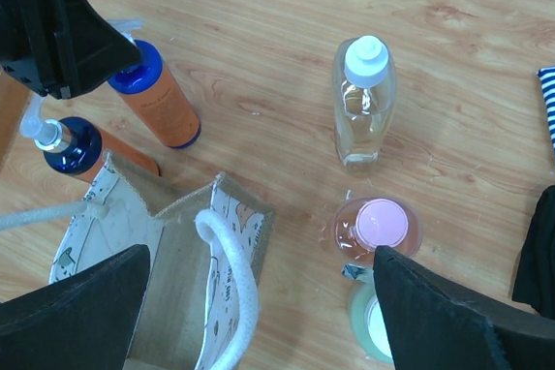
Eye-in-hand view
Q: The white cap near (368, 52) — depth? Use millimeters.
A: 258 mm
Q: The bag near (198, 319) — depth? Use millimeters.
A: 432 mm
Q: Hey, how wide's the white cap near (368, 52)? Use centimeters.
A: 3.0 cm
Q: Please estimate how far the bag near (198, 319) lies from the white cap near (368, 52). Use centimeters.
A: 33.1 cm
